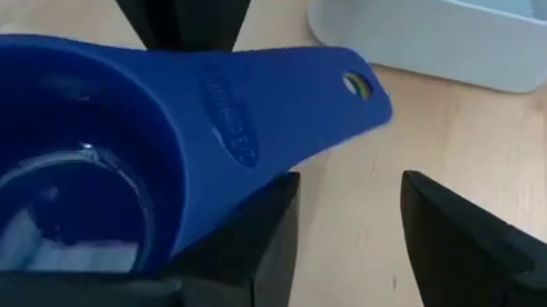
[request] Is the gripper to the left of the dark blue cup at (87, 155) in the image? Reply YES or NO.
[reply] NO
[request] What forward advance puts the fingertips level with the dark blue cup at (87, 155)?
[reply] ~0.6 centimeters
[request] In the wrist camera's image, what's the vertical gap between the dark blue cup at (87, 155) and the gripper's pointing direction?
[reply] up 0.6 centimeters
